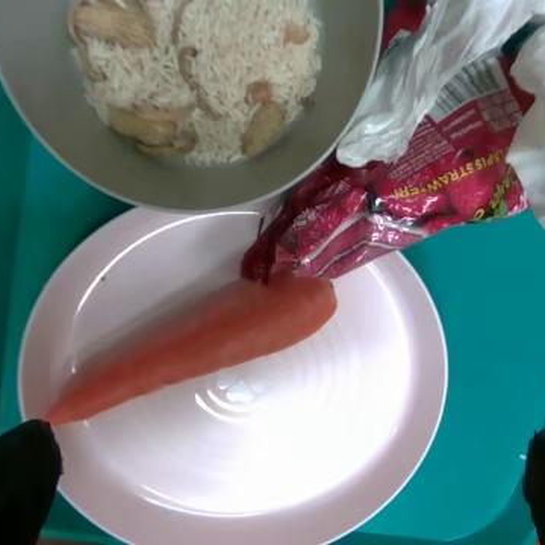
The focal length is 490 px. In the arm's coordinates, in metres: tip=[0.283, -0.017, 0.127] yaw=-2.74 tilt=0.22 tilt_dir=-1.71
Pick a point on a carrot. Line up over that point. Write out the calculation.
Carrot: at (256, 318)
Going straight down, the gripper lands at: (261, 291)
Gap right in the image ≈ -0.002 m
Gap up in the image ≈ -0.011 m
Image right, in the arm's axes = (cos(yaw), sin(yaw)) = (cos(-2.74), sin(-2.74)) = (-0.920, -0.391)
Image up, in the arm's axes = (-sin(yaw), cos(yaw)) = (0.391, -0.920)
Move = gap right · image right + gap up · image up = -0.002 · (-0.920, -0.391) + (-0.011) · (0.391, -0.920) = (-0.002, 0.011) m
New position = tip + move = (0.283, -0.017) + (-0.002, 0.011) = (0.281, -0.006) m
Distance to move = √((-0.002)² + 0.011²) = 0.011 m
Already lined up (within 0.02 m)? 0.011 < 0.02, so yes
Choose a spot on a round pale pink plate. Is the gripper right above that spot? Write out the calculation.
Round pale pink plate: at (259, 454)
Going straight down, the gripper lands at: (261, 291)
Gap right in the image ≈ 0.000 m
Gap up in the image ≈ -0.095 m
Image right, in the arm's axes = (cos(yaw), sin(yaw)) = (cos(-2.74), sin(-2.74)) = (-0.920, -0.391)
Image up, in the arm's axes = (-sin(yaw), cos(yaw)) = (0.391, -0.920)
Move = gap right · image right + gap up · image up = 0.000 · (-0.920, -0.391) + (-0.095) · (0.391, -0.920) = (-0.037, 0.087) m
New position = tip + move = (0.283, -0.017) + (-0.037, 0.087) = (0.246, 0.070) m
Distance to move = √((-0.037)² + 0.087²) = 0.095 m
Lined up (within 0.02 m)? 0.095 ≥ 0.02, so no
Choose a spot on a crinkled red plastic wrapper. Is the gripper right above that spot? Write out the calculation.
Crinkled red plastic wrapper: at (358, 212)
Going straight down, the gripper lands at: (261, 291)
Gap right in the image ≈ 0.032 m
Gap up in the image ≈ 0.033 m
Image right, in the arm's axes = (cos(yaw), sin(yaw)) = (cos(-2.74), sin(-2.74)) = (-0.920, -0.391)
Image up, in the arm's axes = (-sin(yaw), cos(yaw)) = (0.391, -0.920)
Move = gap right · image right + gap up · image up = 0.032 · (-0.920, -0.391) + 0.033 · (0.391, -0.920) = (-0.017, -0.043) m
New position = tip + move = (0.283, -0.017) + (-0.017, -0.043) = (0.266, -0.060) m
Distance to move = √((-0.017)² + (-0.043)²) = 0.046 m
Lined up (within 0.02 m)? 0.046 ≥ 0.02, so no
